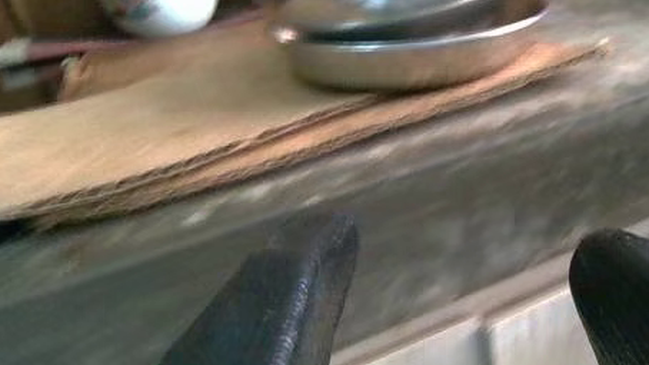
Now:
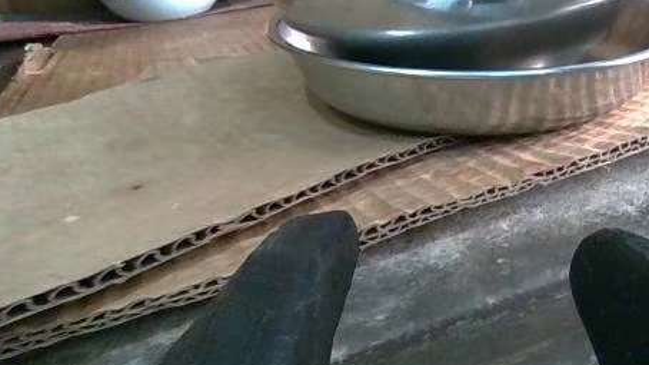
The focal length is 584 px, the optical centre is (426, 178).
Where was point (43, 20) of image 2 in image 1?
[68, 41]
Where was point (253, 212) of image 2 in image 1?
[263, 134]
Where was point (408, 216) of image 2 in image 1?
[356, 132]
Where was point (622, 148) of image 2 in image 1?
[495, 89]
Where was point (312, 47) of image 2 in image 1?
[293, 37]
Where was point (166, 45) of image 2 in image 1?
[177, 53]
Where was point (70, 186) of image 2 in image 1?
[141, 133]
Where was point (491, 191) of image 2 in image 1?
[409, 117]
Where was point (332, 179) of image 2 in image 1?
[310, 117]
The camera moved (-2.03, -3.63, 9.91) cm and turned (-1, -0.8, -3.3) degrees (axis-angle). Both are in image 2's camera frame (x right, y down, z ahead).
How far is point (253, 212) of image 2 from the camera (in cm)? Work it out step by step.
Match in image 1: (263, 134)
Lens distortion: small
Corrected for the turn = (263, 134) rotated by (1, 0.8, 3.3) degrees = (275, 115)
Shift in y = 115 − 212 = -97 px
Pixels from centre = 115 − 178 = -63 px
Depth = (focal length × move down − pixels from centre × move ahead) / shift = (584 × (-3.63) − (-63) × 9.91) / (-97) = (-2119.92 − (-624.33)) / (-97) = -1495.59 / (-97) = 15.4 cm
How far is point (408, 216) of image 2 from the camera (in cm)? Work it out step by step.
Match in image 1: (356, 132)
Lens distortion: small
Corrected for the turn = (356, 132) rotated by (1, 0.8, 3.3) degrees = (367, 118)
Shift in y = 118 − 216 = -98 px
Pixels from centre = 118 − 178 = -60 px
Depth = (focal length × move down − pixels from centre × move ahead) / shift = (584 × (-3.63) − (-60) × 9.91) / (-98) = (-2119.92 − (-594.6)) / (-98) = -1525.32 / (-98) = 15.6 cm
